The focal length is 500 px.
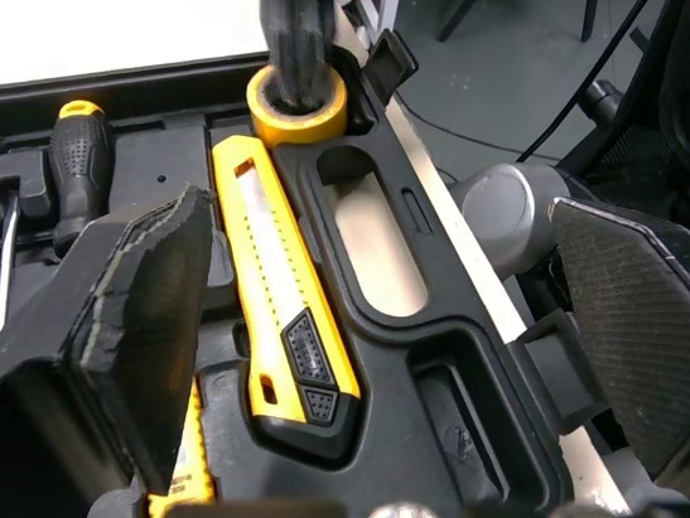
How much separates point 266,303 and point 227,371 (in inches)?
1.17

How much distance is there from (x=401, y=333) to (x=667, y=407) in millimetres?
124

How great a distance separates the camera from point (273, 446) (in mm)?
168

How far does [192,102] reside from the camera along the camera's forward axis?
0.255 meters

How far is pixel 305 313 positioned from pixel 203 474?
0.214ft

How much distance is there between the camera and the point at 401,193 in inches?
8.91

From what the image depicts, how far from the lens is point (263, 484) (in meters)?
0.158

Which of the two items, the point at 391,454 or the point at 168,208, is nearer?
the point at 168,208

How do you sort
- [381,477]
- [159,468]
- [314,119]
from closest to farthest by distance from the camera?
[159,468]
[381,477]
[314,119]

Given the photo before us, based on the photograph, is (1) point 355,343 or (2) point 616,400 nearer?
(2) point 616,400

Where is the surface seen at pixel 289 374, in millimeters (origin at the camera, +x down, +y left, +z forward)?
(41, 20, 179)

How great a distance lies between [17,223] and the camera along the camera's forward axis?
8.02 inches

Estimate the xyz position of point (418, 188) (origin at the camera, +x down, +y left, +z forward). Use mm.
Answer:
(-32, -33, 226)

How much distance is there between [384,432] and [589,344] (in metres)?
0.096

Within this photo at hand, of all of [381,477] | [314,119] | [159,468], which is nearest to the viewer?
[159,468]

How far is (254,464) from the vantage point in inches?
6.35

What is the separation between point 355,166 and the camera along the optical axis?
0.247 m

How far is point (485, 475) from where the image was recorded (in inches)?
7.00

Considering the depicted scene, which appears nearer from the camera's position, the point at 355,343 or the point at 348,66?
the point at 355,343

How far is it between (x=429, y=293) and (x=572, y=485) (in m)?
0.081

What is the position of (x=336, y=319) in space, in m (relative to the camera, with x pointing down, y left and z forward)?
(0.024, 0.003, 0.197)

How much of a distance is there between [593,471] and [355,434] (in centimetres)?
8.5

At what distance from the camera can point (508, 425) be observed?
6.72 inches
